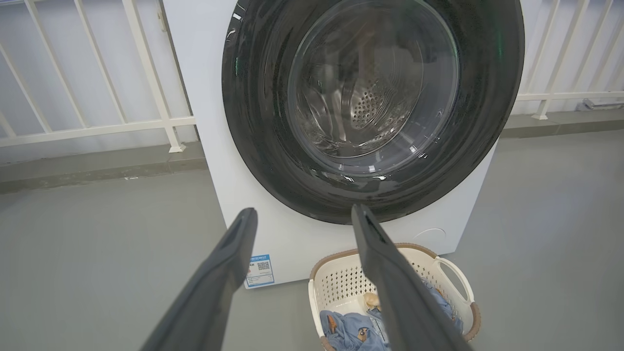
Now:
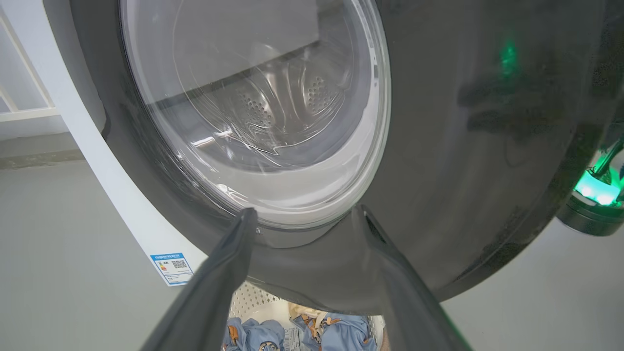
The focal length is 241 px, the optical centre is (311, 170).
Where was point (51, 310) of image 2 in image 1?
[130, 320]
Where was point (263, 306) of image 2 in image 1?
[339, 302]
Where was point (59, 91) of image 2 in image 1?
[204, 108]
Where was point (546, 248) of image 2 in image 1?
[570, 241]
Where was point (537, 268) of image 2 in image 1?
[567, 257]
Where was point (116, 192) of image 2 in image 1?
[227, 197]
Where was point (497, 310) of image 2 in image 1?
[542, 293]
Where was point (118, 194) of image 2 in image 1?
[228, 200]
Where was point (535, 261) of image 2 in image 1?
[563, 251]
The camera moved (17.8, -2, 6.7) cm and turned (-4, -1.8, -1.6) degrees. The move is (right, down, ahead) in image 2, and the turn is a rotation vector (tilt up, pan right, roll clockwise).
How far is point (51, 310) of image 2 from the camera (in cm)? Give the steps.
Same point in image 1: (130, 320)
Lens distortion: too large to triangulate
Estimated depth ≈ 50.1 cm
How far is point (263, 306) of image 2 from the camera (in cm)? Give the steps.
Same point in image 1: (339, 302)
Lens distortion: small
Corrected for the turn = (339, 302) rotated by (4, 1.8, 1.6) degrees = (342, 282)
Parallax in x = 342 - 263 = 79 px
Pixels from centre = 342 - 311 = 31 px
Depth = (focal length * move right - pixels from centre * move ahead) / parallax = (241 * 17.8 - 31 * 6.7) / 79 = (4289.8 - 207.7) / 79 = 4082.1 / 79 = 51.7 cm
